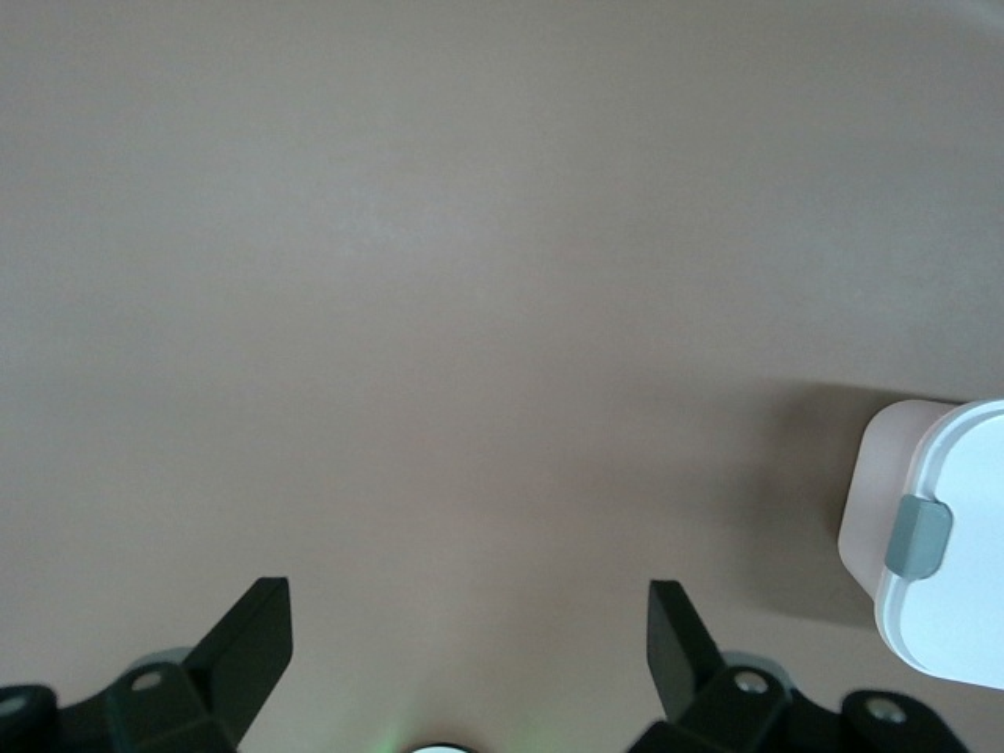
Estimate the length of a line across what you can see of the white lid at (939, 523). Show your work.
True span ≈ 20.9 cm
Endpoints: (939, 422), (939, 675)
Apparent span = 675 - 422 = 253 px
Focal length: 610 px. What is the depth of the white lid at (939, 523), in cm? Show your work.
Depth = focal length * true span / apparent span = 610 * 20.9 / 253 = 50.4 cm
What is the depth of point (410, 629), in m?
0.688
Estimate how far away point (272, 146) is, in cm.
61.8
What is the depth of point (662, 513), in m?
0.647
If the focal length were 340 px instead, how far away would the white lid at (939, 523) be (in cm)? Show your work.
Depth = focal length * true span / apparent span = 340 * 20.9 / 253 = 28.1 cm
